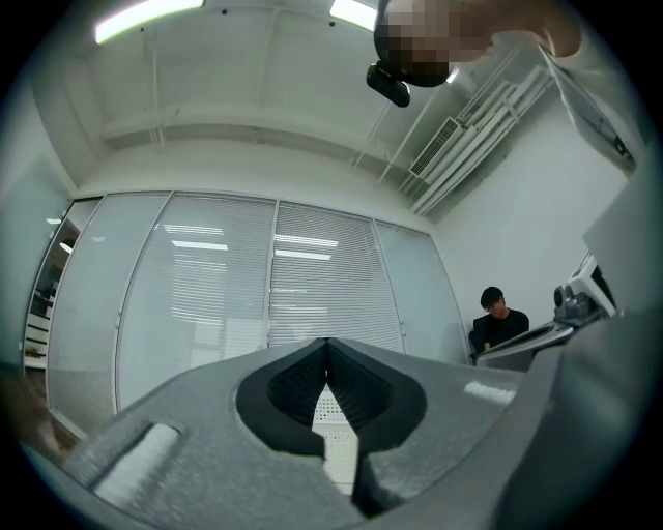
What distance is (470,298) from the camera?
64.03 inches

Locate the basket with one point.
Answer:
[337,436]

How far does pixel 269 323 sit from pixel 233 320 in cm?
23.7

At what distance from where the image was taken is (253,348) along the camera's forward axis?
0.84 m

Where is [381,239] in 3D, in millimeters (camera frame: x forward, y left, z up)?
(1713, -573, 272)

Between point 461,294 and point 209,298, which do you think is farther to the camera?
point 461,294

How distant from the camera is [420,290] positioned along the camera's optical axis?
155.5 centimetres

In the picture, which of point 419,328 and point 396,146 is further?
point 396,146

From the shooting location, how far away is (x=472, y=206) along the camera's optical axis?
1779mm

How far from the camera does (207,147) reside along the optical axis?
152.1 cm

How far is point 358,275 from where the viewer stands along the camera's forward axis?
137.5cm

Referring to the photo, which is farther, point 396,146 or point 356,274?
point 396,146

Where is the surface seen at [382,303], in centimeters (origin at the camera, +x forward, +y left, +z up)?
(131.7, -45.5, -35.6)

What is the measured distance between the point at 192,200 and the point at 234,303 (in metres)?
1.12

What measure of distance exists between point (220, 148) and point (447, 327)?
3.65m

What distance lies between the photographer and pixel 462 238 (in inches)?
74.70

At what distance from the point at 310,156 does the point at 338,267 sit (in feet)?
6.08

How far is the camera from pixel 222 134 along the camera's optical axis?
64.17 inches
